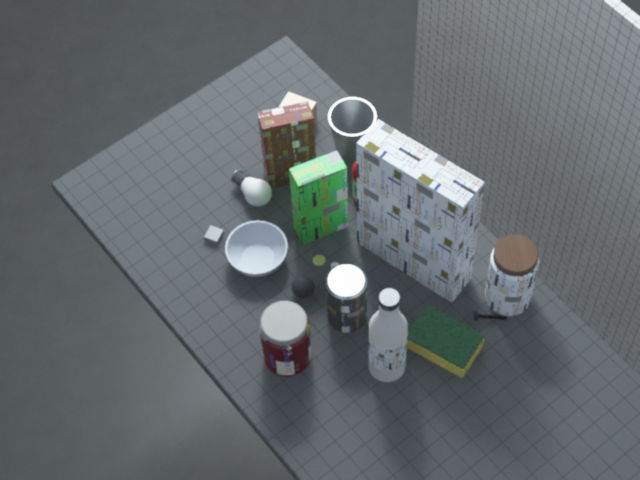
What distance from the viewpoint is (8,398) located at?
3088mm

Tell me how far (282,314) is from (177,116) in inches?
21.42

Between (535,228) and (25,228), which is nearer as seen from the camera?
(535,228)

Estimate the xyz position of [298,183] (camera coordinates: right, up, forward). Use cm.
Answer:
(-3.5, 9.1, 208.7)

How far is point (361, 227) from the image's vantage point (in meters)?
2.19

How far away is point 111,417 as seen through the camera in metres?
3.06

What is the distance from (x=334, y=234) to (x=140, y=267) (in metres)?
0.34

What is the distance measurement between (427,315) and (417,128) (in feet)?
3.49

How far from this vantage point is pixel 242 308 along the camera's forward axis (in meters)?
2.18

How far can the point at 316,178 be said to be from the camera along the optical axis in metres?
2.09

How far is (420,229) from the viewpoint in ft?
6.74

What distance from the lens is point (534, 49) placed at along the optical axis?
2.48 metres

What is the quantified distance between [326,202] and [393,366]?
1.000 feet

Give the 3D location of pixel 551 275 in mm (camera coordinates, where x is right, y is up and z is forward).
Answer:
(533, -82, 2965)

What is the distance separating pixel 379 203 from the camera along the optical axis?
81.92 inches

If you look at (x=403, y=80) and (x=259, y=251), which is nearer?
(x=259, y=251)

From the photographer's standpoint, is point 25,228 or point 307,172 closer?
point 307,172

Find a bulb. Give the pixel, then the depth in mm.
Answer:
(252, 188), 2249 mm
